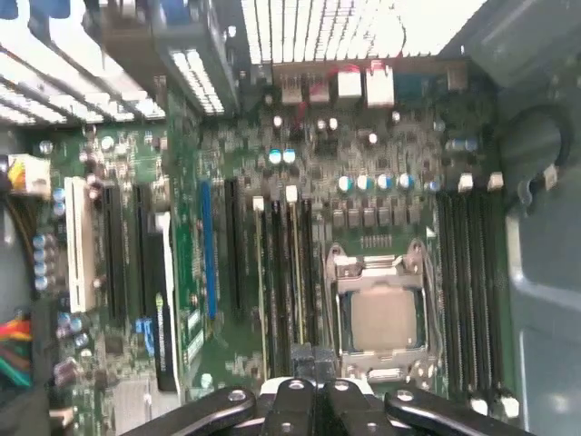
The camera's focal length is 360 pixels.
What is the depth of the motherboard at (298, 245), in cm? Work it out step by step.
Actual span ~ 31.6 cm
Edge pixels: (37, 265), (502, 230)
Span in pixels = sqrt((502 - 37)**2 + (265 - 230)**2) = 466 px
Depth = focal length * actual span / span in pixels = 360 * 31.6 / 466 = 24.4 cm
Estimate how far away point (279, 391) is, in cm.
11.2
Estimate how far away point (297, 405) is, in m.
0.10
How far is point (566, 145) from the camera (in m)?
0.20
